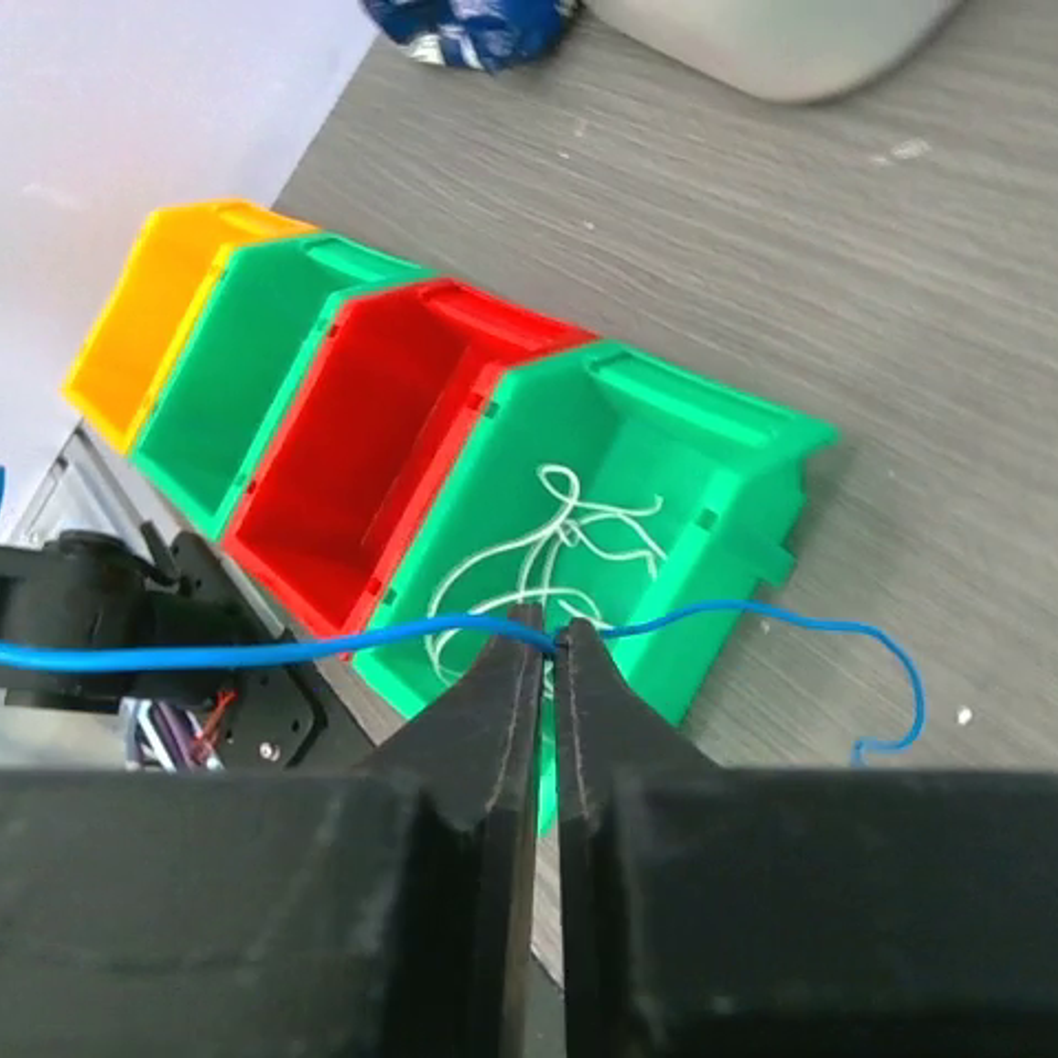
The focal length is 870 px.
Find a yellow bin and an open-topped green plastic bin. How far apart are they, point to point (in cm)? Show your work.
Yellow bin: at (186, 243), depth ≈ 57.2 cm
Open-topped green plastic bin: at (230, 391), depth ≈ 52.0 cm
Difference in the image plane ≈ 11.9 cm
Depth difference = 57.2 - 52.0 = 5.2 cm
Distance = √(difference in the image plane² + depth difference²) = √(11.9² + 5.2²) = 13.0 cm
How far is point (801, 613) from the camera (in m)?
0.34
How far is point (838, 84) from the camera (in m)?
0.38
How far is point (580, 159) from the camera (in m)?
0.47
